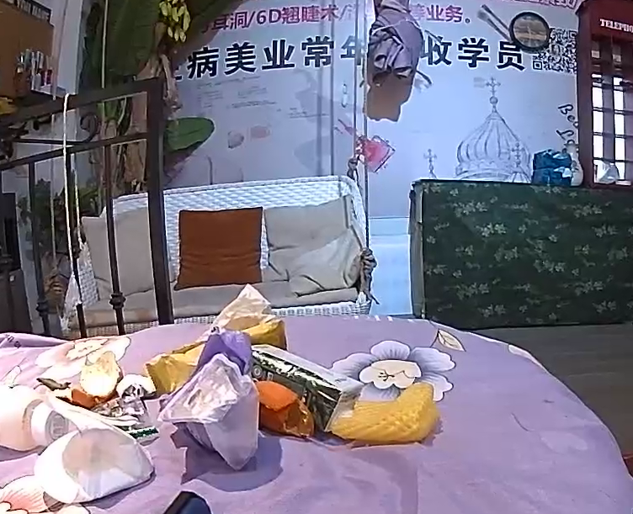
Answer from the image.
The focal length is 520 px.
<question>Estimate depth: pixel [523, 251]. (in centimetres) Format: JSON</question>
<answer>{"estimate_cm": 243.3}</answer>
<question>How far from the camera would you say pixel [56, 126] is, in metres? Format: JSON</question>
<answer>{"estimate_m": 2.669}</answer>
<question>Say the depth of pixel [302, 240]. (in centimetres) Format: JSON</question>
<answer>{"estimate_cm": 213.1}</answer>
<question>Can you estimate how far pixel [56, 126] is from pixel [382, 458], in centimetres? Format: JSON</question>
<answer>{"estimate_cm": 294.4}</answer>
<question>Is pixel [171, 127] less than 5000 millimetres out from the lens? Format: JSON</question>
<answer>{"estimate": true}</answer>
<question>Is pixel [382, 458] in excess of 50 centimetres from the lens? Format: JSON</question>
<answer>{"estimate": false}</answer>
